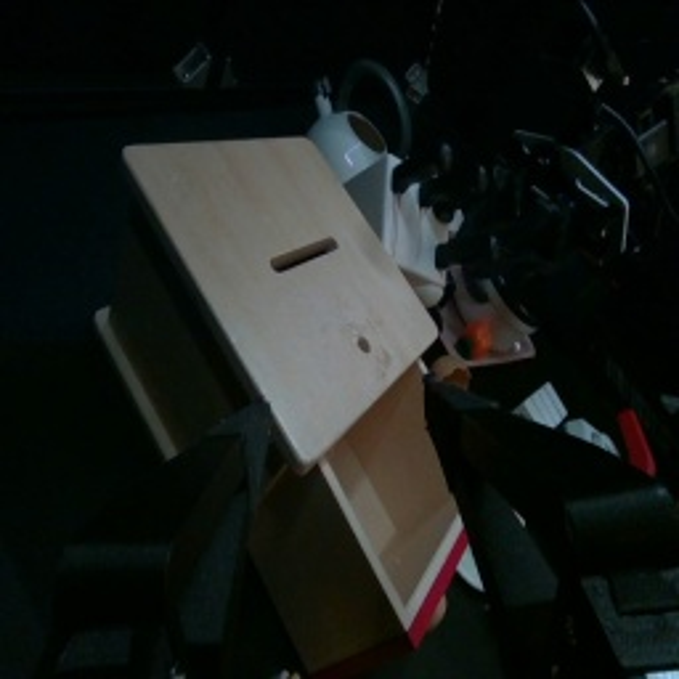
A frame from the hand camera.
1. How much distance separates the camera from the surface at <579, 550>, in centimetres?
Approx. 7.1 centimetres
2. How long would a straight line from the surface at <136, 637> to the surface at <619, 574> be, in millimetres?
Approx. 83 millimetres
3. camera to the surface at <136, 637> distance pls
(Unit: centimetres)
Approx. 6.8 centimetres
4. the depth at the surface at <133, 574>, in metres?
Approx. 0.069 metres
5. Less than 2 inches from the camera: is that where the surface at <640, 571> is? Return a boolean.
False
